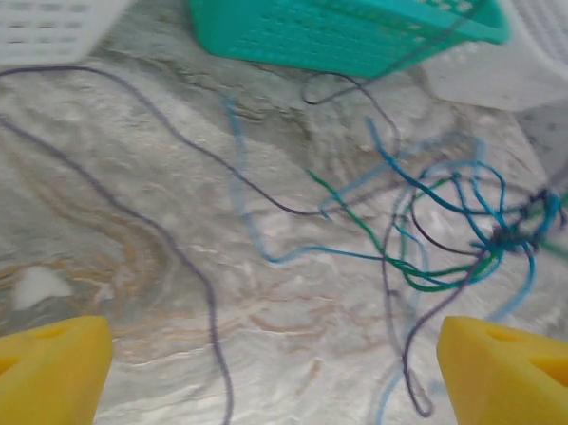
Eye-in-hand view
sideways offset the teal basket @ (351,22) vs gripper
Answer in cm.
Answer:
right 4.8 centimeters
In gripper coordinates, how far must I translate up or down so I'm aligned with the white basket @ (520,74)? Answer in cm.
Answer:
up 3.0 centimeters
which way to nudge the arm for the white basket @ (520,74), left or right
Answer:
right
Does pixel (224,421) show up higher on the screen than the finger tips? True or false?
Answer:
false
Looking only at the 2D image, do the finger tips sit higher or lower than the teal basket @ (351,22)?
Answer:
lower
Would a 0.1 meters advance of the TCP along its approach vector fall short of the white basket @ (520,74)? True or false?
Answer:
true
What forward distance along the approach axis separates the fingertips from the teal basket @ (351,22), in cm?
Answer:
about 18.7 centimeters
